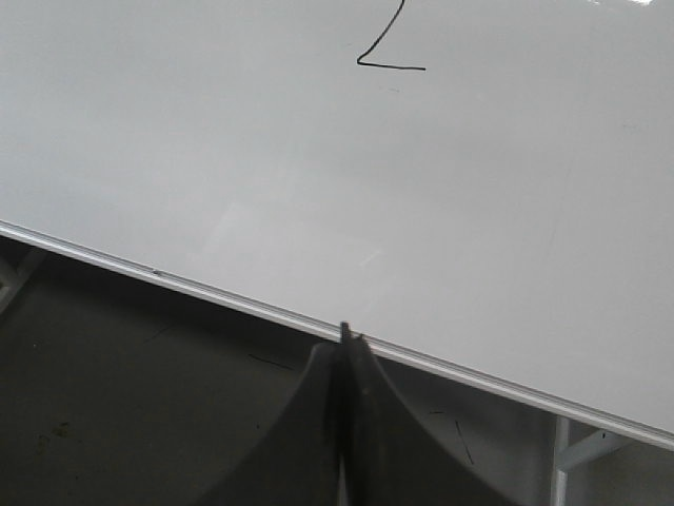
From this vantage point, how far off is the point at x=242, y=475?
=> About 67 millimeters.
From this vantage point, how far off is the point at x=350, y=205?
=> About 455 millimeters.
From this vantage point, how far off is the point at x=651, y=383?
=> About 450 millimeters.
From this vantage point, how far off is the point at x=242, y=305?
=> About 526 millimeters.
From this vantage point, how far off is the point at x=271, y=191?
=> About 469 millimeters.
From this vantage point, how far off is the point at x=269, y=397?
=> About 1180 millimeters.
